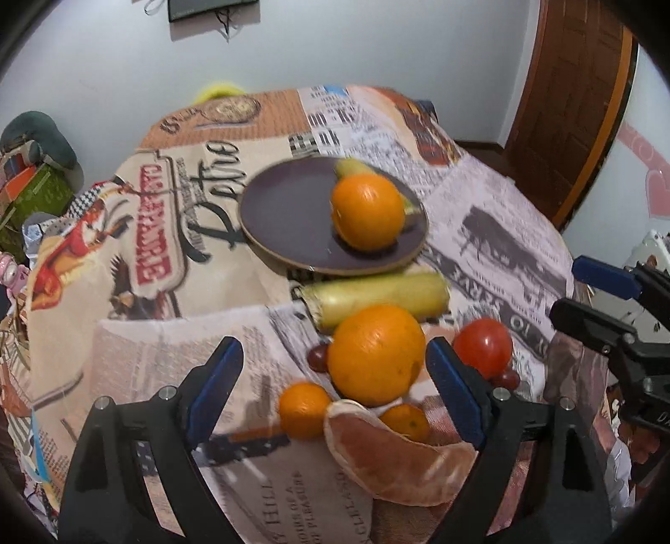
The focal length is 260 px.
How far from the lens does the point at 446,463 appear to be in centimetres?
10.8

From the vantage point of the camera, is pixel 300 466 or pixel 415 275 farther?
pixel 415 275

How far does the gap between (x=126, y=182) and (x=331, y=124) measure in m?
0.362

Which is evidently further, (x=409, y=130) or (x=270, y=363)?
(x=409, y=130)

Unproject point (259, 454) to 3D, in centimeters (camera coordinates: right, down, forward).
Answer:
(-4.9, 11.8, 13.1)

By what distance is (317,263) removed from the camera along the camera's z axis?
0.676 feet

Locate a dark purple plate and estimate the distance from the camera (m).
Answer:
[288, 213], 0.257 m

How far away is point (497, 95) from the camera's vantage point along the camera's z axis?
1.329 meters

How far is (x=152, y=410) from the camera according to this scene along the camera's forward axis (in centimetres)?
5.5

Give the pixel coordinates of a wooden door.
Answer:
(575, 104)

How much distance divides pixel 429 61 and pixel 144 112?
157.0 centimetres

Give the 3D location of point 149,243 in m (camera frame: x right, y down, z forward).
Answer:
(-0.198, -0.030, 0.224)

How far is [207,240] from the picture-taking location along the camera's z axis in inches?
9.05

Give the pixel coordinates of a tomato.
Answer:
[483,345]

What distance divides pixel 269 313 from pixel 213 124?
1.340 feet

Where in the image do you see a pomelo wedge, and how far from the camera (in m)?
[393, 457], 0.111 m

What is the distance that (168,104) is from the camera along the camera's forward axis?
0.855 metres

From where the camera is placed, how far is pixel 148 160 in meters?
0.316

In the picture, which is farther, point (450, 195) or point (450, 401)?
point (450, 195)

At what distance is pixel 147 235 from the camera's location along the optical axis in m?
0.231

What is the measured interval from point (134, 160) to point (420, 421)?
0.499 m
